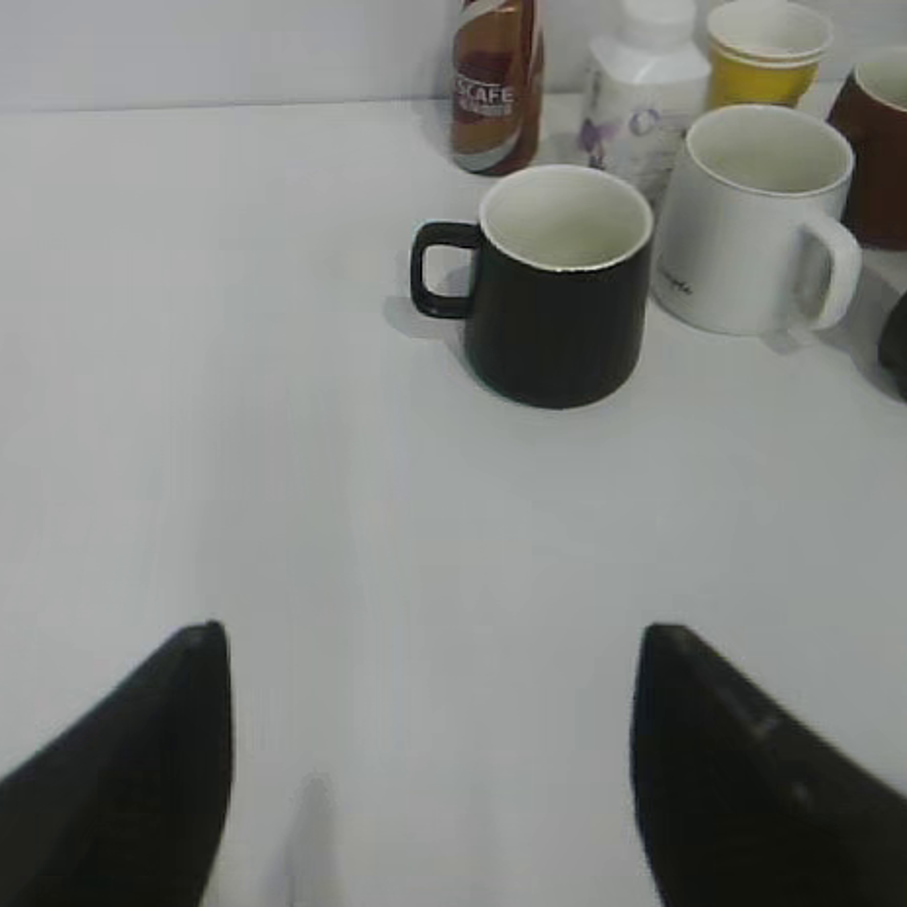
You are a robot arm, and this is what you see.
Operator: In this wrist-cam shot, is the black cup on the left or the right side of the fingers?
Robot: Right.
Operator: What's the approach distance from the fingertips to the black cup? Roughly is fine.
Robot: 32 centimeters.
